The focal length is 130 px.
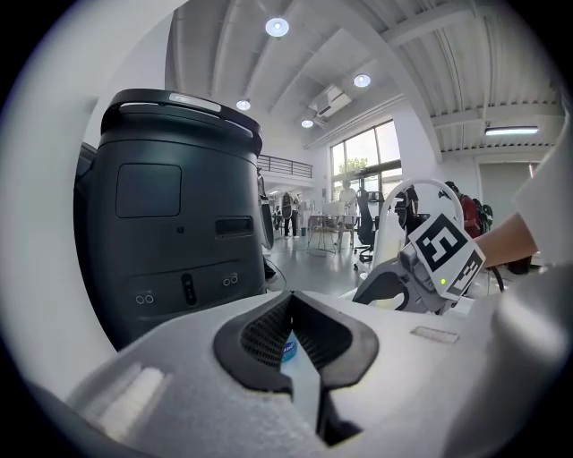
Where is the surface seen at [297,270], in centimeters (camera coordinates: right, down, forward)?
(14.1, 63.6, 190.5)

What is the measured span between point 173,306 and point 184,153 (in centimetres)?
38.7

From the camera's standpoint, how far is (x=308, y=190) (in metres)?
6.617

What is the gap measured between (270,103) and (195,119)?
6384 mm

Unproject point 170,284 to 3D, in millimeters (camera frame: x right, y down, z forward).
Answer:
(-286, 140, 254)

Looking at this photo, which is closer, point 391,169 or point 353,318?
point 353,318

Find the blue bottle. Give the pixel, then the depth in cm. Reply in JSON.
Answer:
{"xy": [287, 348], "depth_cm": 17.6}

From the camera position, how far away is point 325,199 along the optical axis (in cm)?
625.0

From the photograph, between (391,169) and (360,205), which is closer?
(360,205)

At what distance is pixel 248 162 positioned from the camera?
417 millimetres

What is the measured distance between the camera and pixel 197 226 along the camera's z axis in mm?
302

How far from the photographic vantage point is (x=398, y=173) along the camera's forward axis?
3.745 m

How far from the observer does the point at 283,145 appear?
553.7 centimetres

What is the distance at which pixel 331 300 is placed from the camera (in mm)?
85

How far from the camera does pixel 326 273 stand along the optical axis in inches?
70.34

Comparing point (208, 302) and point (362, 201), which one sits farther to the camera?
point (362, 201)

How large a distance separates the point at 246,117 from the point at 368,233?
2041 mm

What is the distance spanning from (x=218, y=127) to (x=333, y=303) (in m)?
0.453
